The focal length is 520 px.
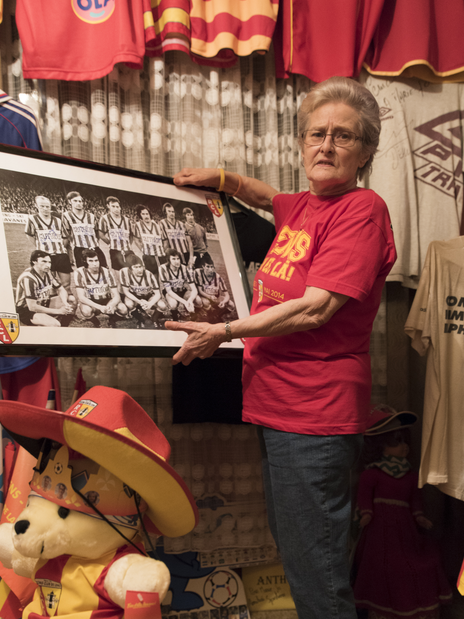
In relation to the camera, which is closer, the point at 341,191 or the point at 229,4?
the point at 341,191

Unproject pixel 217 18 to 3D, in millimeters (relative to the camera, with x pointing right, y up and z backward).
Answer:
(-47, 970, -1771)

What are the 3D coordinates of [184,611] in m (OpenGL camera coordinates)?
(-0.16, -1.05, -1.74)

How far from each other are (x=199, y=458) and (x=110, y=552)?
967 millimetres

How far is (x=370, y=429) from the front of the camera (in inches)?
67.9

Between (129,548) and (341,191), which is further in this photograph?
(341,191)

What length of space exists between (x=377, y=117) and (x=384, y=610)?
1.50 meters

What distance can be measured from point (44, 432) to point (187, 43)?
141cm

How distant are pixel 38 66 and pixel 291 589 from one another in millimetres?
1705

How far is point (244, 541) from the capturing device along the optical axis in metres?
1.83

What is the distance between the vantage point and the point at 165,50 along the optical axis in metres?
1.77

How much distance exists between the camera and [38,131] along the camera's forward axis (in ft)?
5.20

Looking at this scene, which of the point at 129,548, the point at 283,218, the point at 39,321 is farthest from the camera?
the point at 283,218

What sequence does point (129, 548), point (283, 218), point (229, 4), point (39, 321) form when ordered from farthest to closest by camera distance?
point (229, 4), point (283, 218), point (39, 321), point (129, 548)

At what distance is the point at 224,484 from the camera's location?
6.06 ft

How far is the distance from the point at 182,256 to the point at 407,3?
1.25 meters

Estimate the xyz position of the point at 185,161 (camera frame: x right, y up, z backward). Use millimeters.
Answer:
(-165, 524, -1864)

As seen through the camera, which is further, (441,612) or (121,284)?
(441,612)

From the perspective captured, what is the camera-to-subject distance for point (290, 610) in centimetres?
183

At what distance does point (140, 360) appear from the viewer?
1.82 meters

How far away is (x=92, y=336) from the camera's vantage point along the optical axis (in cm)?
124

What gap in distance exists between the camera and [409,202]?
6.22 feet

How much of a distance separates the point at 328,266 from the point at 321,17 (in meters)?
1.16
